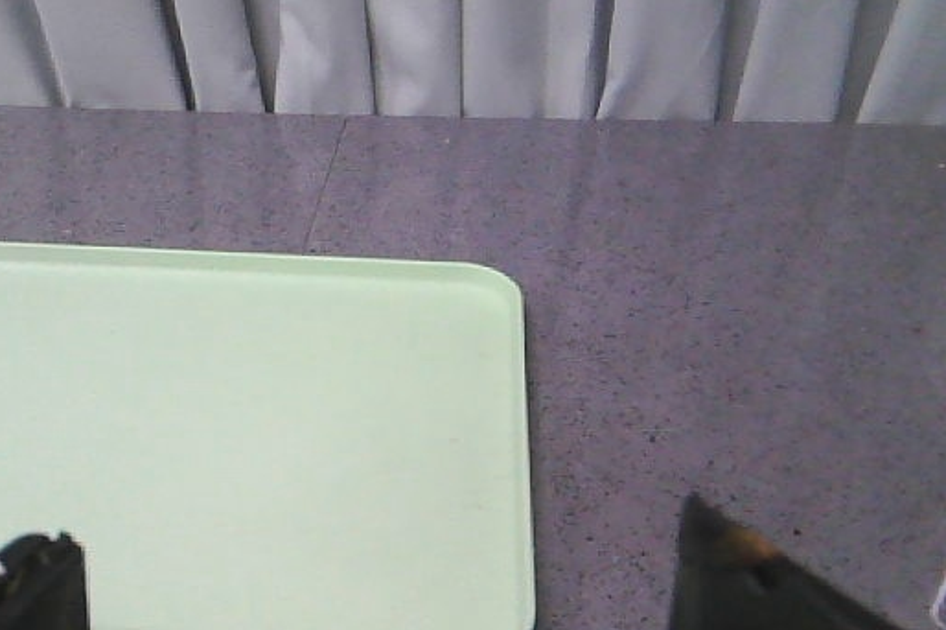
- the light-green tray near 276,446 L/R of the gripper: left
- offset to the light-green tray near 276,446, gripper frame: 4.0 cm to the left, then 11.7 cm down, then 26.9 cm forward
